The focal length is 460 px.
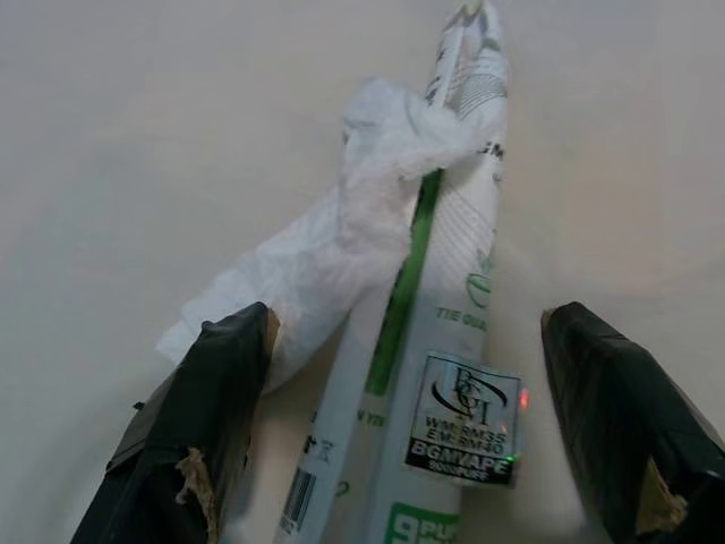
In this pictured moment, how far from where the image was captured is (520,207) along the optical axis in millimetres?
109

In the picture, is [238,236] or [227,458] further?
[238,236]

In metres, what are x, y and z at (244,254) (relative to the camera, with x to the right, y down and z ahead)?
(-0.028, -0.003, 0.110)

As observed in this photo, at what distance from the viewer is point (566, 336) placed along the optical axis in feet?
0.30

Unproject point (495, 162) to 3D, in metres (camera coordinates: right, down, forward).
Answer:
(0.030, -0.024, 0.105)

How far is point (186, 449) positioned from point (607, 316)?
8.4 centimetres

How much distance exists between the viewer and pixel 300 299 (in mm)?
102

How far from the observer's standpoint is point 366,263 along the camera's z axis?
98 millimetres

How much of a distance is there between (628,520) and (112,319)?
0.362ft

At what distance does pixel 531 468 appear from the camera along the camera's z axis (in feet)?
0.30

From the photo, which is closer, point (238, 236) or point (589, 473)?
point (589, 473)

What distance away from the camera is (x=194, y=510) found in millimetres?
64

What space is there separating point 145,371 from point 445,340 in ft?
0.22

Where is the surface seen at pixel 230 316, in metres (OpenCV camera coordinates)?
(-0.027, 0.010, 0.094)

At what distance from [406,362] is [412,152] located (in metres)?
0.05

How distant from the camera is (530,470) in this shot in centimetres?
9.3

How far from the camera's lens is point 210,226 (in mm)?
118

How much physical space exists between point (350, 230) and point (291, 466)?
51mm

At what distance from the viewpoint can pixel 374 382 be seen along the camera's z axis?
0.282 feet

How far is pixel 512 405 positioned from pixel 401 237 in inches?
1.57
